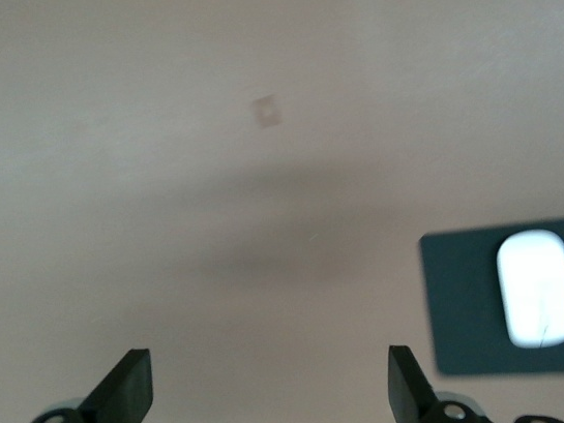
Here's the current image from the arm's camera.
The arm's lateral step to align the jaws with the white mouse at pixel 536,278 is twenty-two centimetres to the right.
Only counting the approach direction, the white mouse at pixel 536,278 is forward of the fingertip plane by nineteen centimetres.
